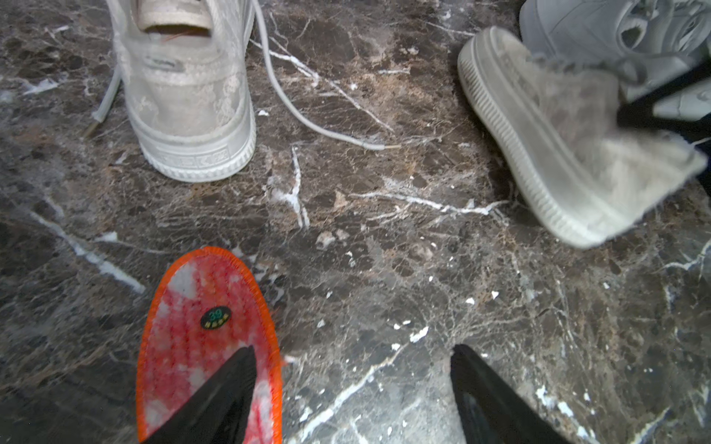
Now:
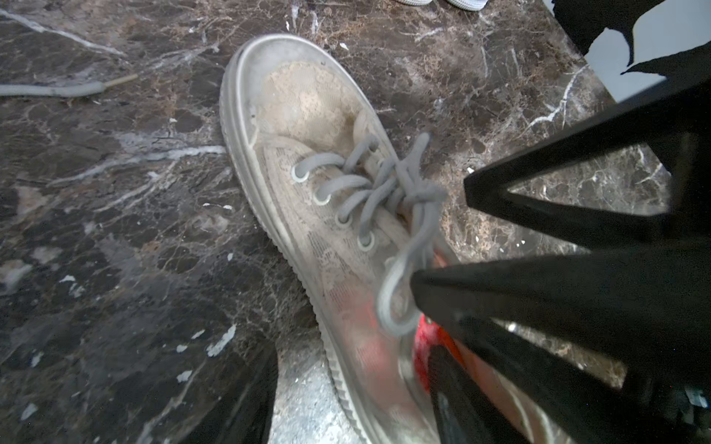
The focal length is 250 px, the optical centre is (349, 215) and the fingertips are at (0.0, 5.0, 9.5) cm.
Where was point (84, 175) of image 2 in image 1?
[365, 196]
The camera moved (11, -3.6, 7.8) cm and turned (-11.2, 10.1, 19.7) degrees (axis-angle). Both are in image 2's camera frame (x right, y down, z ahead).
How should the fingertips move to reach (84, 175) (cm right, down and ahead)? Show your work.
Match in image 1: (365, 196)
Lens distortion: small
Corrected for the turn = (365, 196) rotated by (11.2, -10.1, -19.7) degrees = (305, 149)
Shift in x = 305 - 84 = 221 px
Pixels from centre = 305 - 349 = -44 px
Depth = (focal length · move right - pixels from centre · move ahead) / shift = (250 · 11 - (-44) · 7.8) / 221 = (2750 - (-343.2)) / 221 = 3093.2 / 221 = 14.0 cm
Right of the camera ≈ -14.9 cm
Down from the camera ≈ -2.1 cm
Offset = (right, down, depth) - fingertips = (-14.9, -2.1, 14.0) - (0.0, 5.0, 9.5) = (-14.9, -7.1, 4.5) cm
Between the fingers? no
